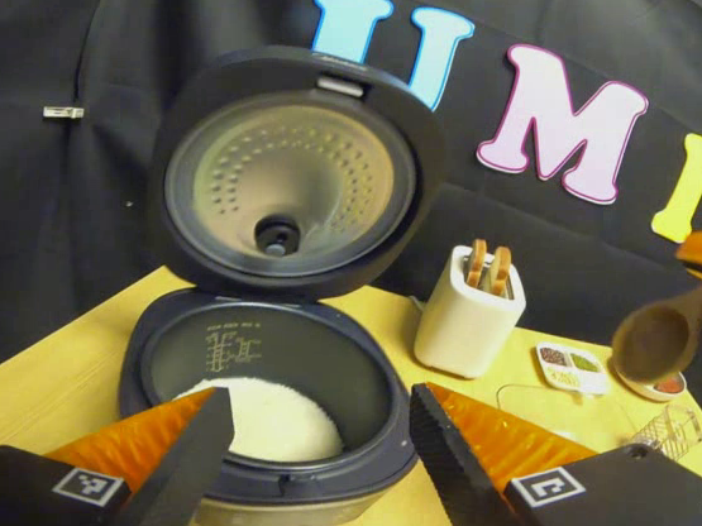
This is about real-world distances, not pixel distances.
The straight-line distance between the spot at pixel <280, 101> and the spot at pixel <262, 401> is 33 centimeters.
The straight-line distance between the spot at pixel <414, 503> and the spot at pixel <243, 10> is 102 centimeters.
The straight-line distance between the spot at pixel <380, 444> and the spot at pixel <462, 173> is 66 centimeters.
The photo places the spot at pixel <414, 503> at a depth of 37 centimeters.
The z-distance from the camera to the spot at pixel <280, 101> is 25 centimeters.
